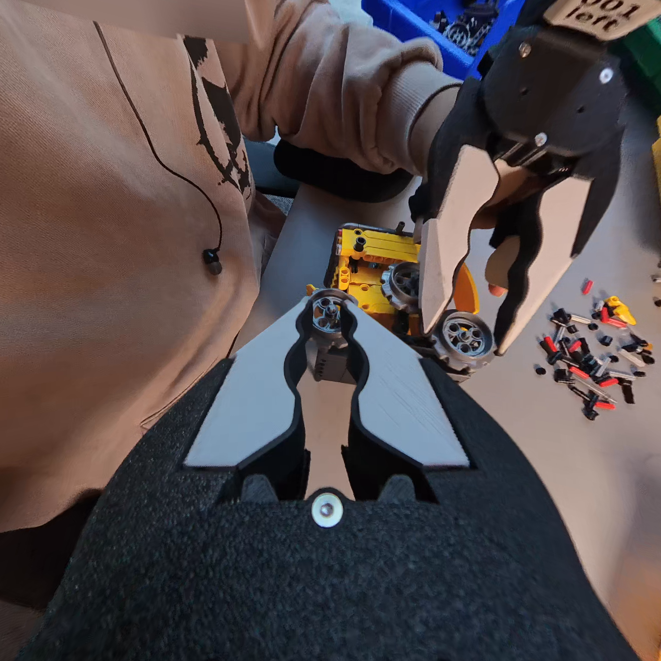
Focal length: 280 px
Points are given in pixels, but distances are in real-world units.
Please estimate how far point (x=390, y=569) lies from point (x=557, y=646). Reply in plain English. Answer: Measured point to point, point (x=390, y=569) and point (x=557, y=646) are 2.3 cm apart.
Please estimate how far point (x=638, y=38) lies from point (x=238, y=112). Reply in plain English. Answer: Measured point to point, point (x=638, y=38) and point (x=238, y=112) are 50.1 cm apart.
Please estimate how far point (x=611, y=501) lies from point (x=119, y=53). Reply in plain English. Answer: Measured point to point, point (x=611, y=501) and point (x=119, y=53) are 48.7 cm apart.
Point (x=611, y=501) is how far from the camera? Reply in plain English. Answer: Along the camera's viewing axis, point (x=611, y=501) is 24.3 cm out.
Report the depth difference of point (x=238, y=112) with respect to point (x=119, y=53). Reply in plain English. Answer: How much farther point (x=238, y=112) is than point (x=119, y=53) from the camera: 14.6 cm.
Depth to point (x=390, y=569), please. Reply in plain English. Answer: The distance from the camera to point (x=390, y=569) is 4.4 cm.
